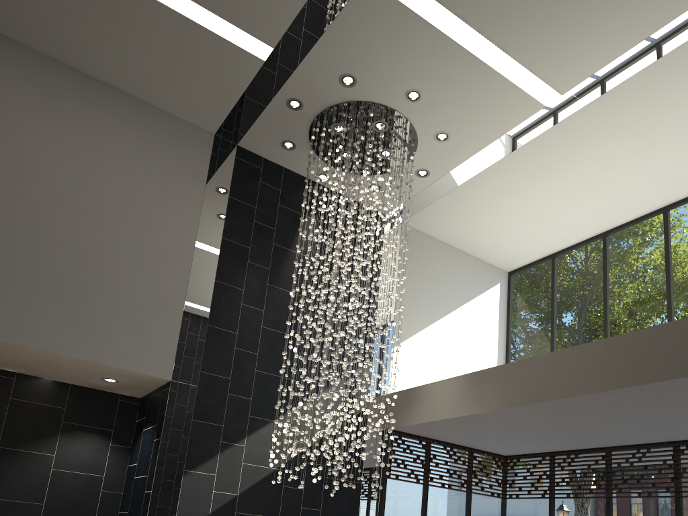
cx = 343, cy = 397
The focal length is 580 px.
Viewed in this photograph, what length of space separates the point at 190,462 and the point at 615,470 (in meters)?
5.26

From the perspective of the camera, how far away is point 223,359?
6.69 meters

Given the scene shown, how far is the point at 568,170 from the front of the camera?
7.09 metres

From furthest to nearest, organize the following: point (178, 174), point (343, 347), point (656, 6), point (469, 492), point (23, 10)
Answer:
point (469, 492), point (343, 347), point (178, 174), point (23, 10), point (656, 6)

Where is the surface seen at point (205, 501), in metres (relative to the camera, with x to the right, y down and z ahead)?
(-1.51, 1.14, 6.32)

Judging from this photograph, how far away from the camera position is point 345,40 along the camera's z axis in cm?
557

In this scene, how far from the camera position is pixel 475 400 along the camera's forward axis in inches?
256

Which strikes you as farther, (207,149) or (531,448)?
(531,448)

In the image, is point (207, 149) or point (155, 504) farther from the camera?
point (207, 149)

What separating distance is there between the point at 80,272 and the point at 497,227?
567 centimetres

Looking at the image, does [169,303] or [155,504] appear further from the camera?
[169,303]

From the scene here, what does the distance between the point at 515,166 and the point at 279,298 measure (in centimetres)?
333

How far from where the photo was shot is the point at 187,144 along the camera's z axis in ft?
22.5

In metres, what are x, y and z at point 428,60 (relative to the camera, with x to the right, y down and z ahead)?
(0.84, -3.32, 5.70)

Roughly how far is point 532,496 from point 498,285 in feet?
11.5

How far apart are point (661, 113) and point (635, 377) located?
314 cm

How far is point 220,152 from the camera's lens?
708 centimetres

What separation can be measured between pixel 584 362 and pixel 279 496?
365 cm

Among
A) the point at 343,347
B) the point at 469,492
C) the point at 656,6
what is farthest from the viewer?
the point at 469,492

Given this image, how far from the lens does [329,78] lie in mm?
6051

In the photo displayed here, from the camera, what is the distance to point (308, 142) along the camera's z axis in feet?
23.1

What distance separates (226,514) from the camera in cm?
643

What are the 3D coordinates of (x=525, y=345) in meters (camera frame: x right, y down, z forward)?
(2.86, -0.82, 9.13)
